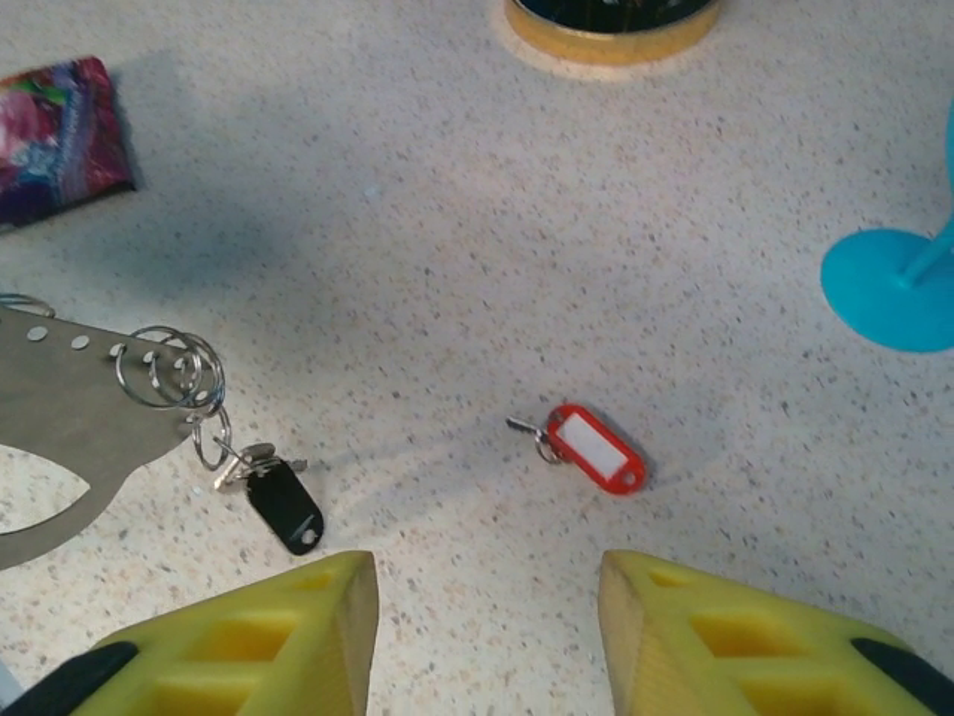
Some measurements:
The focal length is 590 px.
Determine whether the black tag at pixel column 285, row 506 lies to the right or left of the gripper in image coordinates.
left

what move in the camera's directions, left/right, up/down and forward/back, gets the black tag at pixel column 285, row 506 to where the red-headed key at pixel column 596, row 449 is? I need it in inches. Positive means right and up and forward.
(5.2, 0.9, 0.4)

